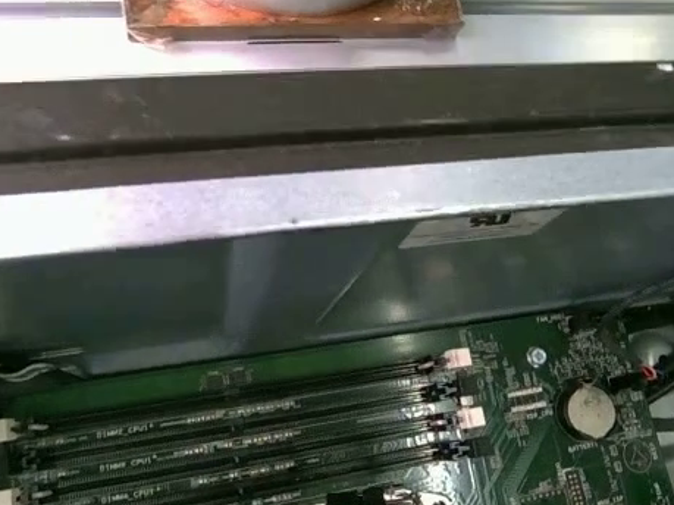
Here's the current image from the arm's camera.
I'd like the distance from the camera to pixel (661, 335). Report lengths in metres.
I'd say 0.260 metres.
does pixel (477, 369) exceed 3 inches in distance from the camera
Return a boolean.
True
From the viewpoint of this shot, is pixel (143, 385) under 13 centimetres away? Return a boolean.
False
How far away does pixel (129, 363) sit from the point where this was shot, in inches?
7.2 inches, roughly.
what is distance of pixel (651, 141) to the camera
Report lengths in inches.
Pixel (651, 141) sits about 3.0 inches away.
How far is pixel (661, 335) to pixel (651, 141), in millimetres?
It comes to 218 millimetres.
